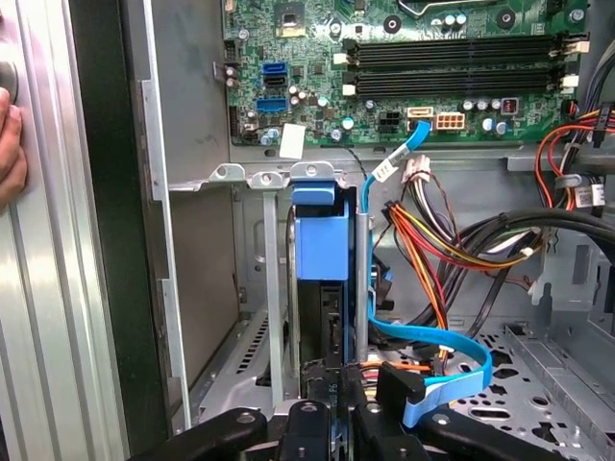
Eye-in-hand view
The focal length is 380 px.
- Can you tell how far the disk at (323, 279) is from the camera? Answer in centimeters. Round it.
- Looking through the camera, the disk at (323, 279) is about 16 cm away.
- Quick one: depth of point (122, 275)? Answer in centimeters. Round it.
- In camera coordinates, point (122, 275) has a depth of 15 cm.
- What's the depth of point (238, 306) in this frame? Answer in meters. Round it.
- The depth of point (238, 306) is 0.32 m.
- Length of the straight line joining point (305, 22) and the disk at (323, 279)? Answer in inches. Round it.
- Straight-line distance, point (305, 22) to the disk at (323, 279): 8 in.
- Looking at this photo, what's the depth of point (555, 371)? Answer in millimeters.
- Point (555, 371) appears at a camera distance of 255 mm.
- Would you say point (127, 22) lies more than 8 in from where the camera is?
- No.
